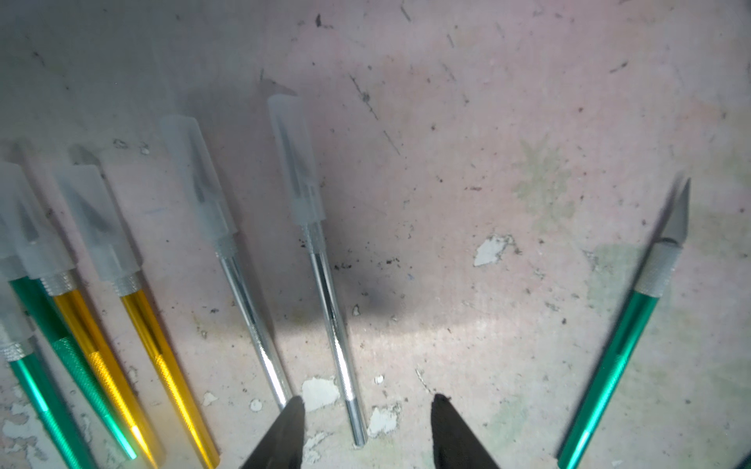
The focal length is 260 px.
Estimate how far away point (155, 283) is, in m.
0.105
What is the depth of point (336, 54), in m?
0.086
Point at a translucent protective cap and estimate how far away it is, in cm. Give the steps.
Position in the image: (285, 106)
Endpoints: (280, 162), (313, 154)
Span in pixels = √((313 − 280)² + (162 − 154)²) = 34 px
Actual span ≈ 1.2 cm
Distance = focal length × actual span ÷ span in pixels = 260 × 1.2 ÷ 34 = 9.2 cm
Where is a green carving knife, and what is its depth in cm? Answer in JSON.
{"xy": [666, 249], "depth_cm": 10.5}
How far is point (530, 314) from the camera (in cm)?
11.4
